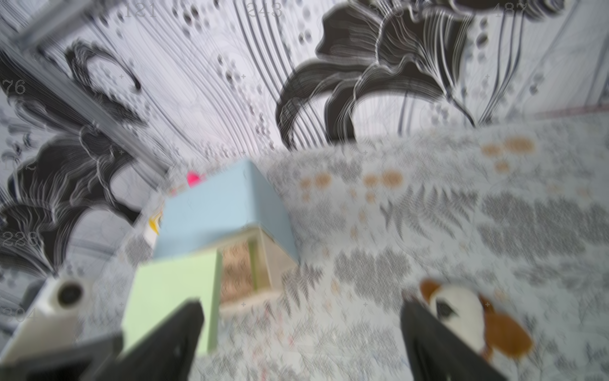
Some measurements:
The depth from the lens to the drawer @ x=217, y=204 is 32cm.
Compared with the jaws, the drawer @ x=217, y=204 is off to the left.
